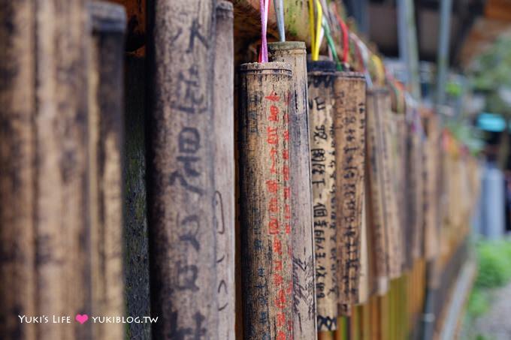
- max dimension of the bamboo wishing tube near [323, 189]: 0.290 metres
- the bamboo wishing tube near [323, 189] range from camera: 1.099 metres
